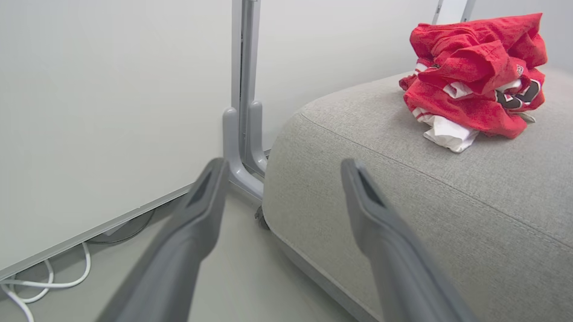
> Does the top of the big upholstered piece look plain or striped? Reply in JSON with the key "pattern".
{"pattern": "plain"}
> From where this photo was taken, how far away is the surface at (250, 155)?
0.792 meters
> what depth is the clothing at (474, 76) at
0.314 meters
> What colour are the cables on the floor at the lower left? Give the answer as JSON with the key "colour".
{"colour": "white"}
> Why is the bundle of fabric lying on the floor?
The bundle of fabric isn't on the floor; it's resting on top of the grey upholstered piece.
